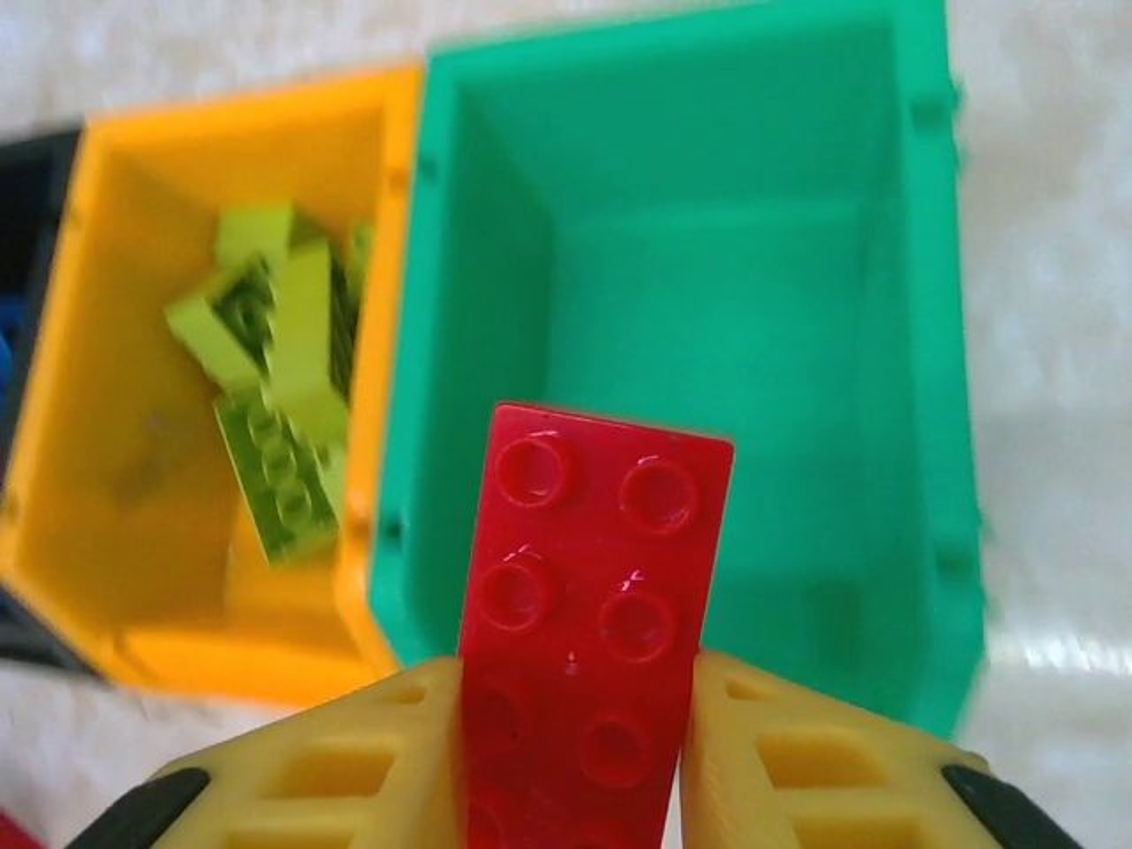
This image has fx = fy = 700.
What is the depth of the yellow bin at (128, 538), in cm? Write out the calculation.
Actual span ≈ 18.0 cm
Edges: (193, 693), (220, 101)
Apparent span = √((220 − 193)² + (693 − 101)²) = 593 px
Depth = focal length × actual span / apparent span = 700 × 18.0 / 593 = 21.2 cm
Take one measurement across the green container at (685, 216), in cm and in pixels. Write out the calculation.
Actual span ≈ 11.8 cm
Edges: (397, 367), (963, 367)
Apparent span = 963 − 397 = 566 px
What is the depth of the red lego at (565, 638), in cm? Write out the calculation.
Actual span ≈ 2.8 cm
Edges: (464, 621), (693, 661)
Apparent span = √((693 − 464)² + (661 − 621)²) = 232 px
Depth = focal length × actual span / apparent span = 700 × 2.8 / 232 = 8.4 cm
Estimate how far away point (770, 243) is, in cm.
22.0
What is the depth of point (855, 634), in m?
0.192
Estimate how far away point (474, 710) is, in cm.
8.5
